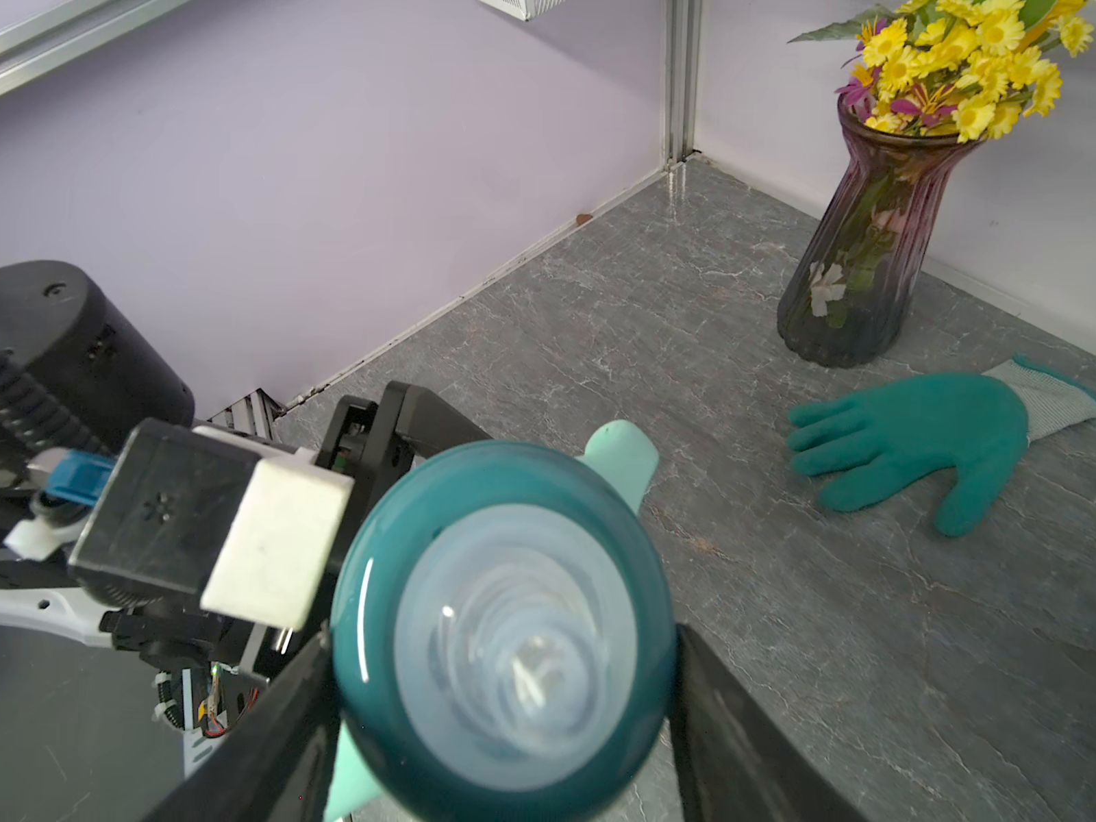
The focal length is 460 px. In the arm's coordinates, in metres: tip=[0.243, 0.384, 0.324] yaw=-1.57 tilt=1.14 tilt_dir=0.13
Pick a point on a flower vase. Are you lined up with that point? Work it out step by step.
Flower vase: pixel (844, 306)
Going straight down, the gripper lands at: (501, 662)
Offset right in the picture ≈ 0.242 m
Offset up in the picture ≈ 0.289 m
Picture right, in the arm's axes = (cos(yaw), sin(yaw)) = (cos(-1.57), sin(-1.57)) = (0.001, -1.000)
Picture up, in the arm's axes = (-sin(yaw), cos(yaw)) = (1.000, 0.001)
Move = offset right × picture right + offset up × picture up = 0.242 × (0.001, -1.000) + 0.289 × (1.000, 0.001) = (0.289, -0.242) m
New position = tip + move = (0.243, 0.384) + (0.289, -0.242) = (0.532, 0.142) m
Distance to move = √(0.289² + (-0.242)²) = 0.377 m
Lined up (within 0.02 m)? 0.377 ≥ 0.02, so no
